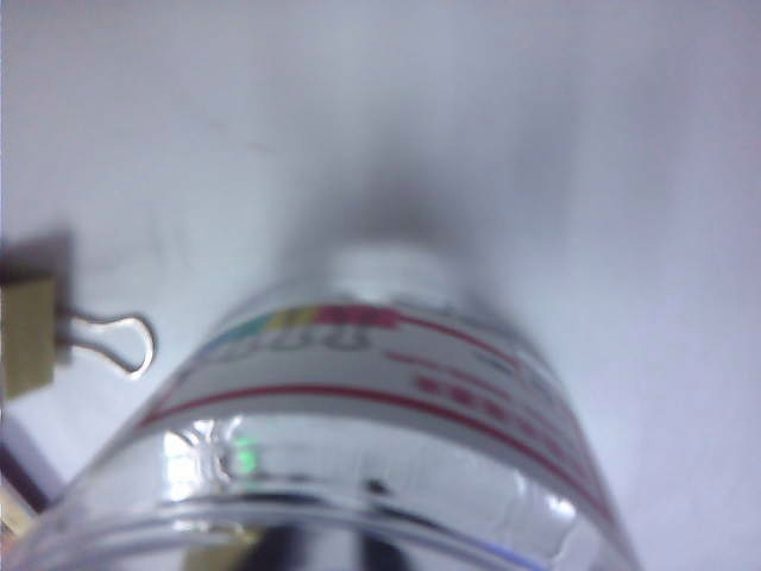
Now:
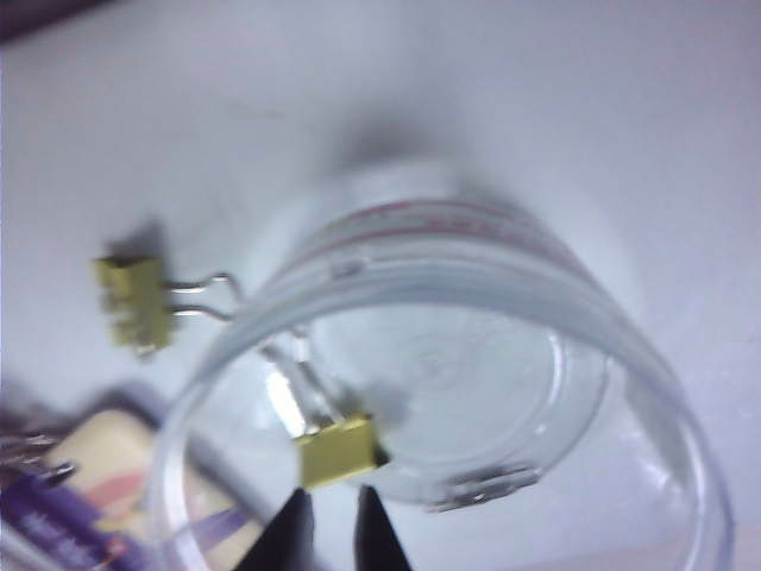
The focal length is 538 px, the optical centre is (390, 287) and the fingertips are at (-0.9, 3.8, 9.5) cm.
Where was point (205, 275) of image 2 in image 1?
[117, 312]
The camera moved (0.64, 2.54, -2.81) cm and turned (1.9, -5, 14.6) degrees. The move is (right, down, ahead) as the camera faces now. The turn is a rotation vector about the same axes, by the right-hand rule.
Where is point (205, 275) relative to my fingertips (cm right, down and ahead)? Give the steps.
Match in image 1: (117, 312)
Lens distortion: small
With the camera's turn undone = (117, 312) rotated by (-1.9, 5, -14.6) degrees = (189, 388)
Shift in y = 388 − 275 = 113 px
Pixels from centre = 388 − 287 = 101 px
Depth = (focal length × move down − pixels from centre × move ahead) / shift = (538 × 2.54 − 101 × (-2.81)) / 113 = (1366.52 − (-283.81)) / 113 = 1650.33 / 113 = 14.6 cm
Right of the camera = (x − centre x) × depth / focal length = (205 − 390) × 14.6 / 538 = -5.0 cm
Down from the camera = (y − centre y) × depth / focal length = (275 − 287) × 14.6 / 538 = -0.3 cm
From the fingertips = (right, down, depth) − fingertips = (-5.0, -0.3, 14.6) − (-0.9, 3.8, 9.5) = (-4.1, -4.1, 5.1) cm
Between the fingers? no
